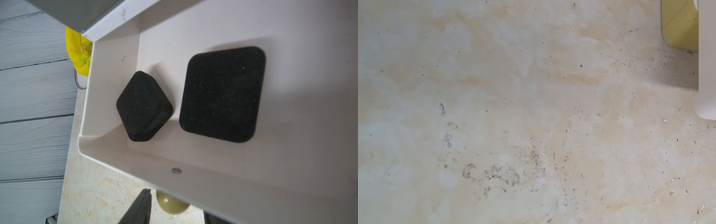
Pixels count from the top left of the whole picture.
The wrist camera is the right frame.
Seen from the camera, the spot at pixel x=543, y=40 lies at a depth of 32.6 cm.
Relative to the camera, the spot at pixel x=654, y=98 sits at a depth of 32.3 cm.
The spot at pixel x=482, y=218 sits 29.0 cm from the camera.
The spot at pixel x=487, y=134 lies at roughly 30.4 cm from the camera.
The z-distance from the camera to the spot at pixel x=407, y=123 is 30.2 cm.
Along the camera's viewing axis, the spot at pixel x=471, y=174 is 29.7 cm out.
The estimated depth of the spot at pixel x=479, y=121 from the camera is 30.6 cm.
